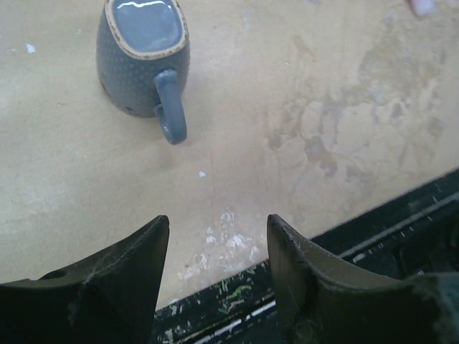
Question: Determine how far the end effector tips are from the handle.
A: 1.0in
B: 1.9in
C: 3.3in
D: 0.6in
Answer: C: 3.3in

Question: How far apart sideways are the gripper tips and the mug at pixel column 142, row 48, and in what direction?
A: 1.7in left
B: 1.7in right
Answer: A: 1.7in left

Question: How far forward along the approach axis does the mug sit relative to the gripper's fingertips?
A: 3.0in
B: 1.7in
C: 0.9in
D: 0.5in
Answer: A: 3.0in

